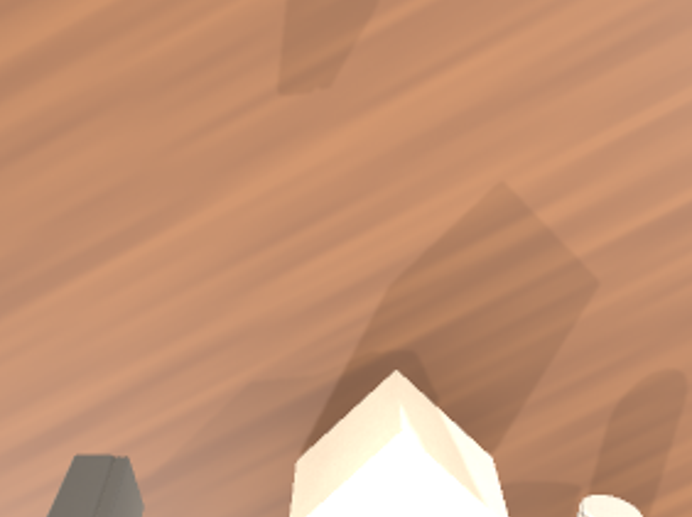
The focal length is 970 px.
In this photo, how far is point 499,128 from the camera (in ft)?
0.532

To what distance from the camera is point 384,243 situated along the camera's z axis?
16.8 centimetres

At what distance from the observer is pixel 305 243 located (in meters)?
0.169

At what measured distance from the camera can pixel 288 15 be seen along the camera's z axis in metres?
0.158

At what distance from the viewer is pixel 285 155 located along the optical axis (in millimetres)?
164

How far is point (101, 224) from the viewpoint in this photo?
0.168 metres

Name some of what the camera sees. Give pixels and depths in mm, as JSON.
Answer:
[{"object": "cube", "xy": [396, 498], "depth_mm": 154}]

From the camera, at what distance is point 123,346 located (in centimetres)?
17.5

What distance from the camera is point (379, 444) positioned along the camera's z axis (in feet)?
0.507
